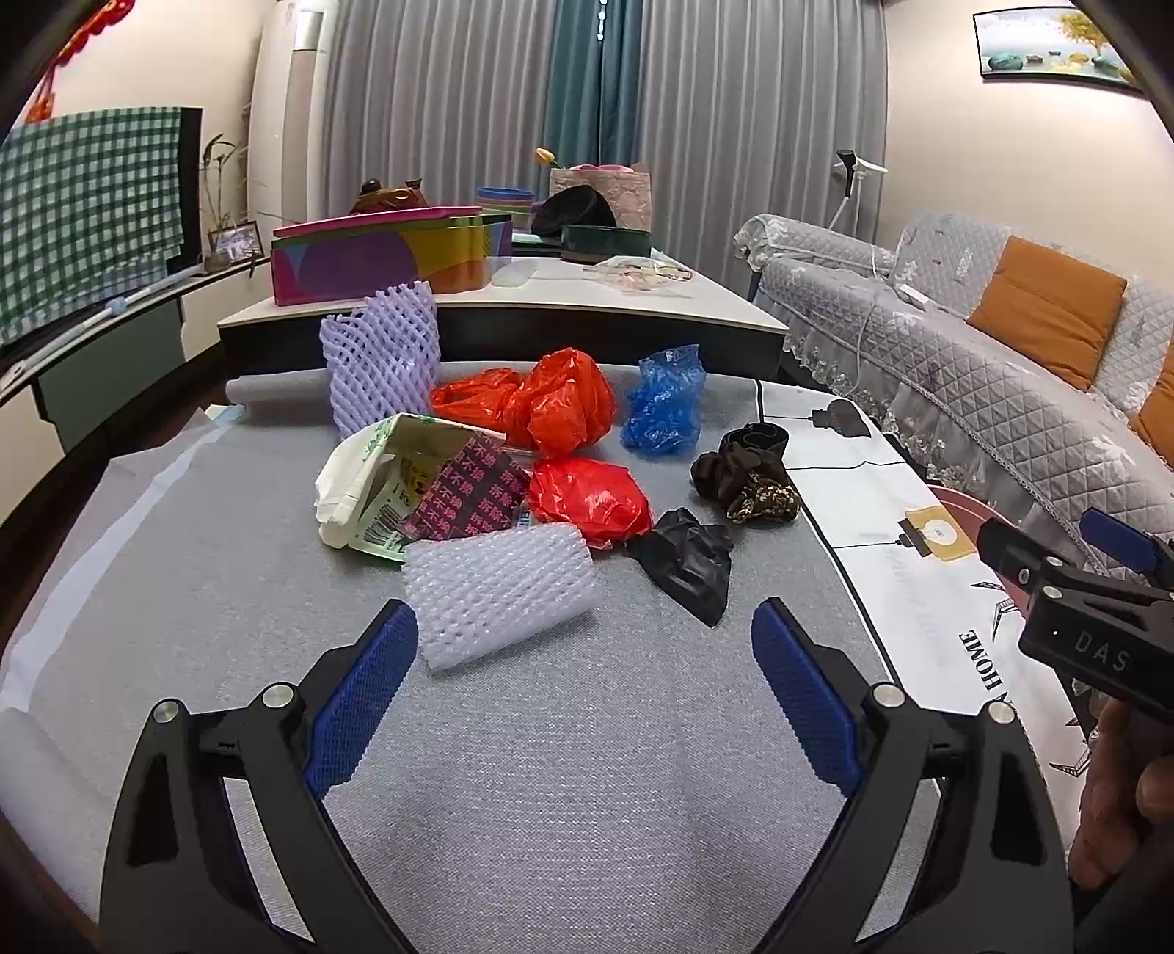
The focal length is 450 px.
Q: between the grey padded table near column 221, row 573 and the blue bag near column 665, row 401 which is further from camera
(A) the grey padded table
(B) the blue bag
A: B
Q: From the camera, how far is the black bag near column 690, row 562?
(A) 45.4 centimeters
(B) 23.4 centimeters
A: B
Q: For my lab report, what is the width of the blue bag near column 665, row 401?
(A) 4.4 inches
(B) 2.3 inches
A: B
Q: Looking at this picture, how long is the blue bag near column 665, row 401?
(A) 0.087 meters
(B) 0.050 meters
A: A
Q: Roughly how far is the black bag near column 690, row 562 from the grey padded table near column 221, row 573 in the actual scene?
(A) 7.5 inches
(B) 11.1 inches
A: B
